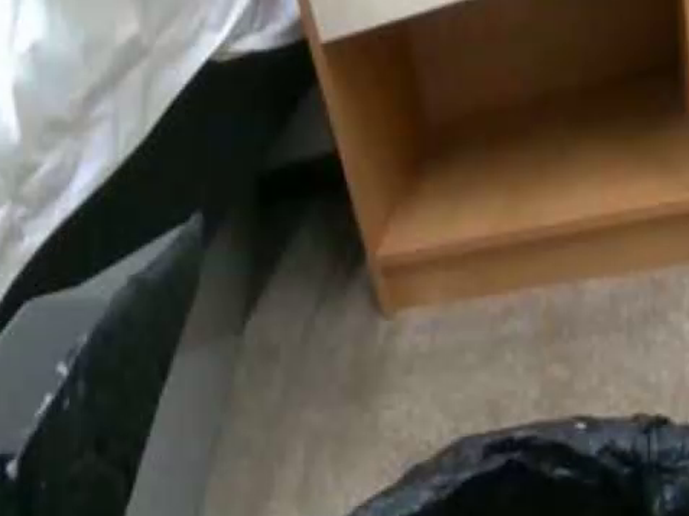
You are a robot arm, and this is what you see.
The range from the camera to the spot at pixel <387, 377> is 80.9 centimeters.
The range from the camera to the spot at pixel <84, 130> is 50.3 centimeters.
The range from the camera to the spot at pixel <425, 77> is 105.6 centimeters.
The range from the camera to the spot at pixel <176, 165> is 65.8 centimeters.
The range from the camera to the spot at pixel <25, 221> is 46.7 centimeters.
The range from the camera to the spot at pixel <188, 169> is 67.9 centimeters.
